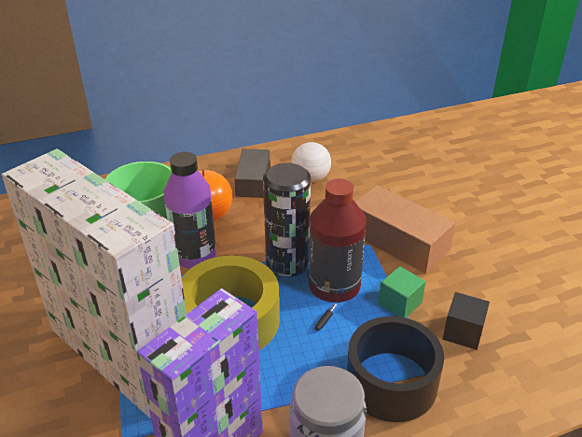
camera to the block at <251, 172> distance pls The camera is 0.919m from the block at <251, 172>.
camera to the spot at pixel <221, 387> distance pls The camera is 0.538m from the spot at pixel <221, 387>.
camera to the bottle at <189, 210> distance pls The camera is 0.758m from the bottle at <189, 210>.
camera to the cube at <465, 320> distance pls The camera is 0.693m from the cube at <465, 320>.
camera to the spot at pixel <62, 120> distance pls The camera is 2.669m from the spot at pixel <62, 120>.
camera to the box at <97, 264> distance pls The camera is 0.550m from the box at <97, 264>.
